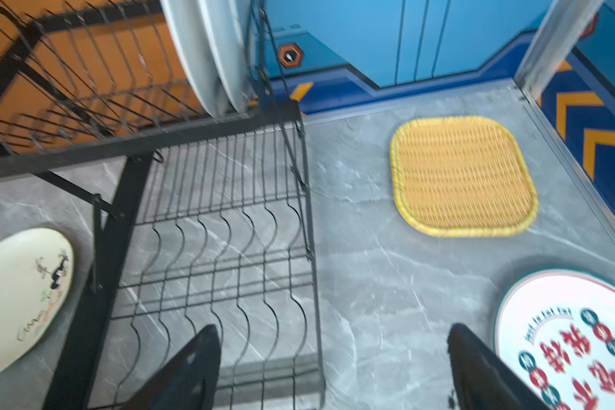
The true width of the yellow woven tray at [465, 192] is 202 mm.
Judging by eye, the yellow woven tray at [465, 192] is 419 mm from the camera.
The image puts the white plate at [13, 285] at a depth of 419 mm.
